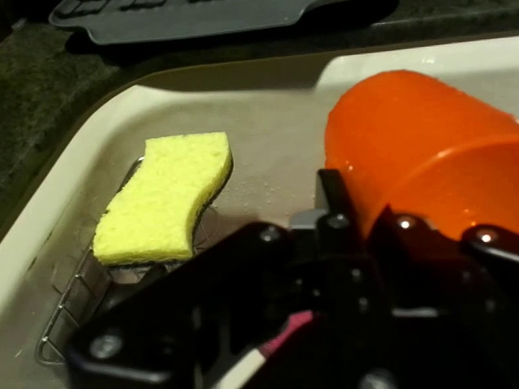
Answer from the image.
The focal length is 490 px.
**Question:** If the arm must approach the orange cup from the side without crossing over the yellow sponge in the image, should it come from the right or left?
**Answer:** right

**Question:** Suppose the orange cup is centered in the frame; which way should the camera turn to center the yellow sponge instead, left or right?
**Answer:** left

**Question:** If the arm drove the camera straight at either of the yellow sponge or the orange cup at the same speed, which would leave less time to stop before impact?
**Answer:** the orange cup

**Question:** If a waterline drawn on the image rose steadily from its bottom edge, which of the orange cup or the yellow sponge would it reach first?
**Answer:** the yellow sponge

**Question:** Cropping slivers off the image's lower edge, which object is lost sooner, the orange cup or the yellow sponge?
**Answer:** the yellow sponge

